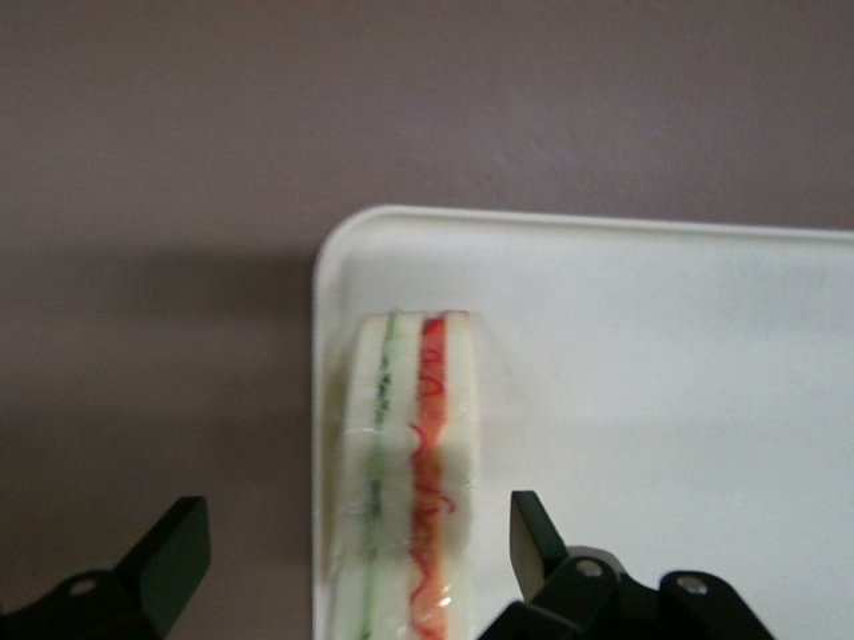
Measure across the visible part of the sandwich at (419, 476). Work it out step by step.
Actual span ≈ 5.0 cm
Opposite edges: (336, 473), (475, 478)
Apparent span = sqrt((475 - 336)^2 + (478 - 473)^2) = 139 px
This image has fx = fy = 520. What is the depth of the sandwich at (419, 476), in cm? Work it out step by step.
Distance from the camera = focal length * actual span / apparent span = 520 * 5.0 / 139 = 18.7 cm
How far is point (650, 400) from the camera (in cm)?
24.9
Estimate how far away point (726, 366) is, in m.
0.247
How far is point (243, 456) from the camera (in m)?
0.250
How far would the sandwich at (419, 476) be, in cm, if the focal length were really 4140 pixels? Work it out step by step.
Distance from the camera = focal length * actual span / apparent span = 4140 * 5.0 / 139 = 148.9 cm
